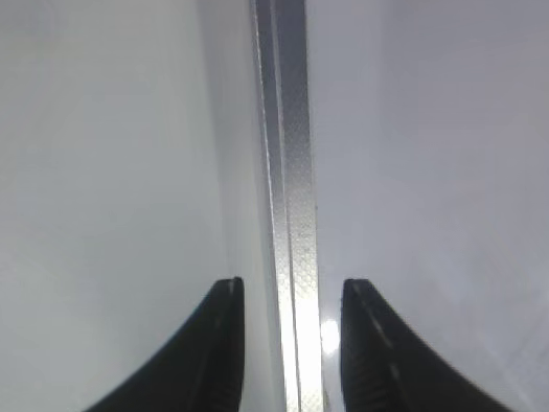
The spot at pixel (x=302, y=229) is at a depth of 18.6 centimeters.
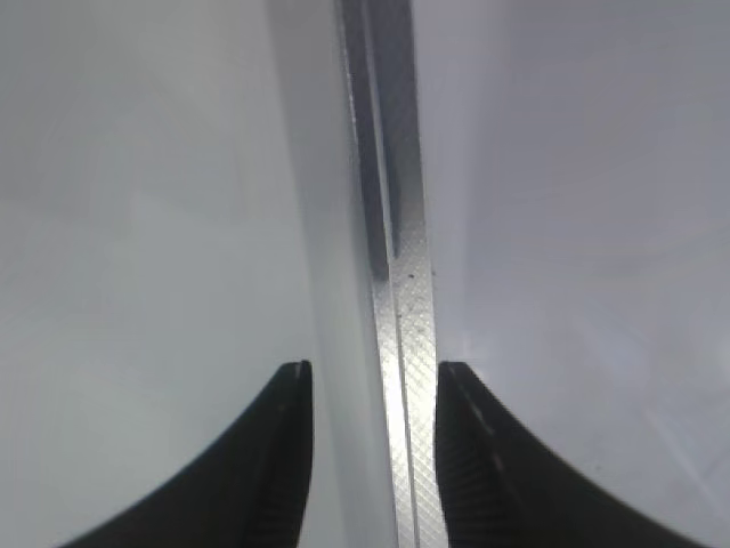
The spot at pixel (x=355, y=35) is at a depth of 13.3 centimeters.
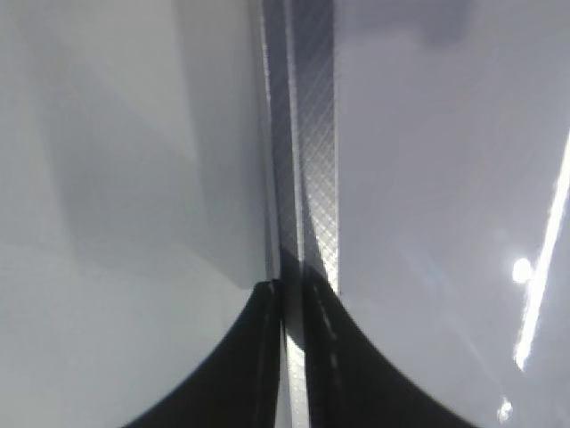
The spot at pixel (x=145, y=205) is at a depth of 10.4 centimeters.
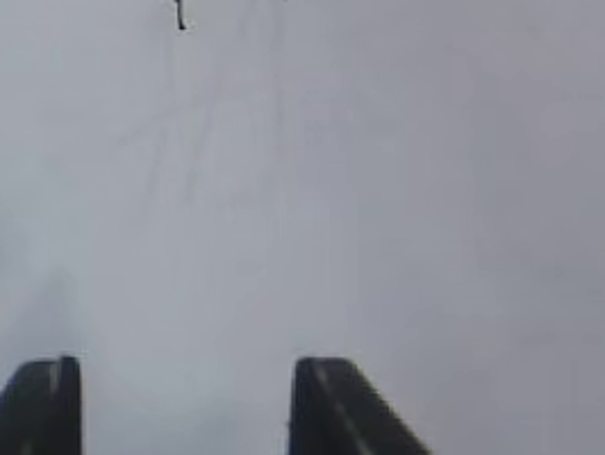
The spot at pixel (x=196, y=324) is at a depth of 34.3 centimeters.
